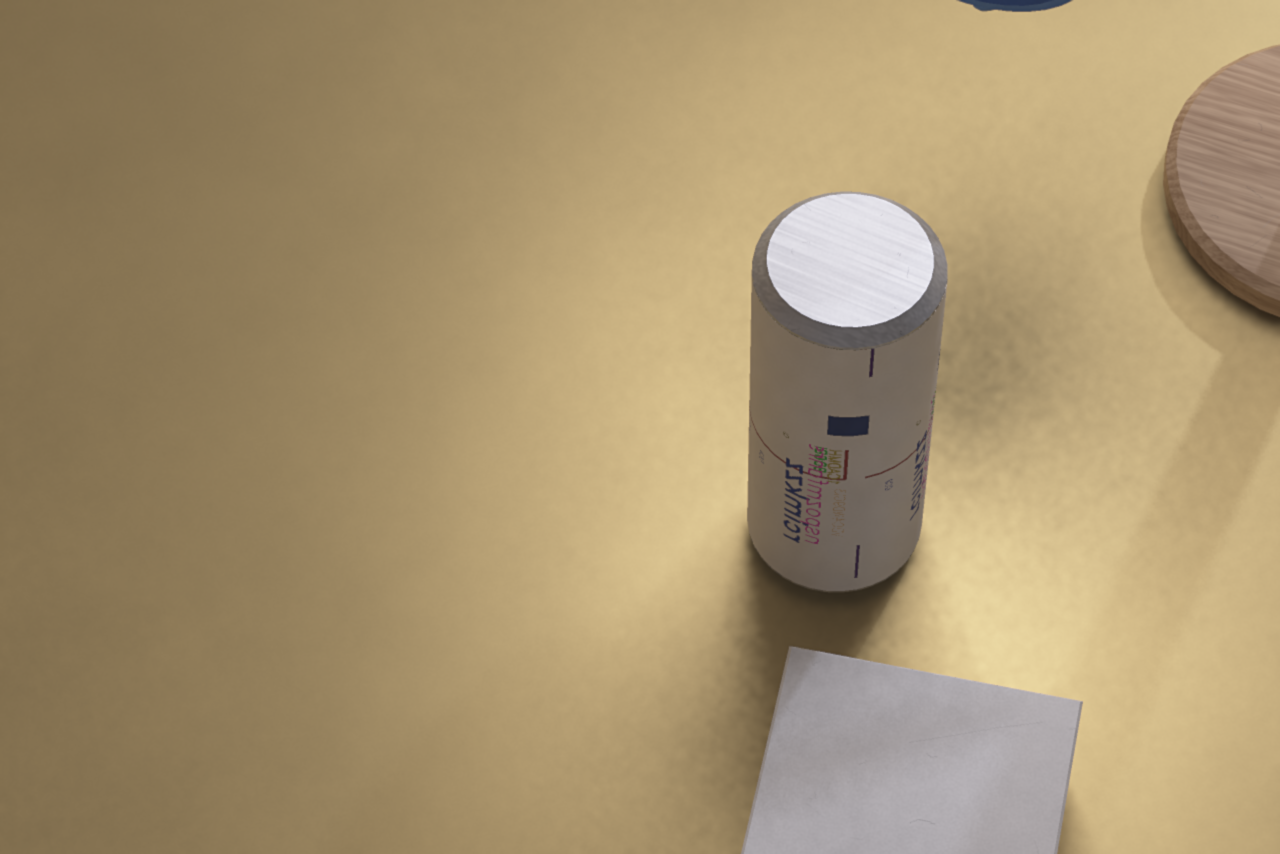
The camera depth at the can at (842, 388) is 86cm.
distance from the point at (807, 385) to the can at (842, 388) is roughly 1cm
Relative to the camera, the point at (1177, 170) sits at a depth of 102cm.
The Euclidean distance from the point at (613, 228) to the point at (790, 695) measures 21cm.
